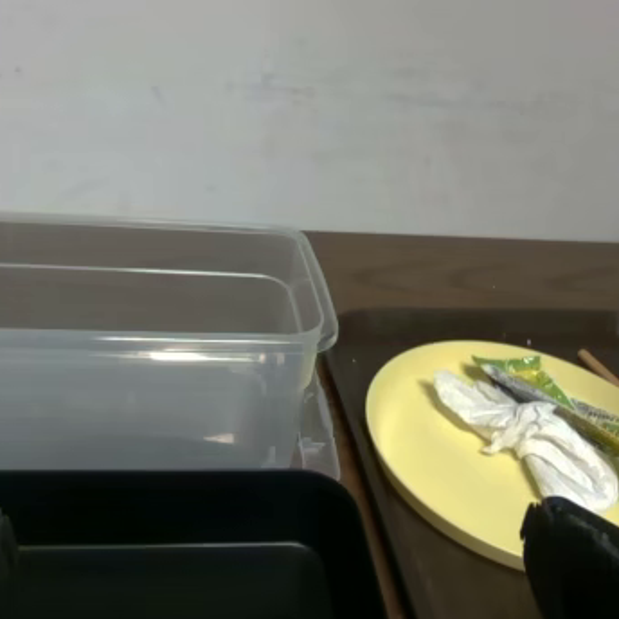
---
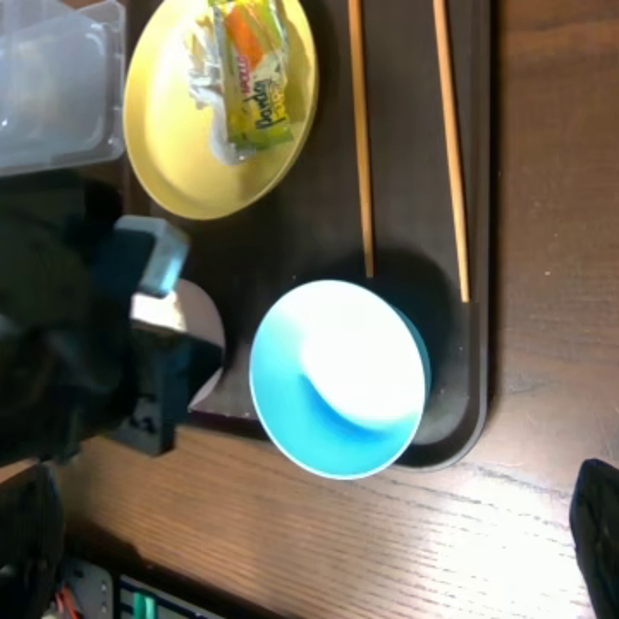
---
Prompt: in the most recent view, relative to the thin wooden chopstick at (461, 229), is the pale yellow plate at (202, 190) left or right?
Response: Left

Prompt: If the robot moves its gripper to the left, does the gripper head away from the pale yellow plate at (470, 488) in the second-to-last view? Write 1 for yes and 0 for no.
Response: 1

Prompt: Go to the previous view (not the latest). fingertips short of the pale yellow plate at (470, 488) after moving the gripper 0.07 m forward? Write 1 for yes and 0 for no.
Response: 1

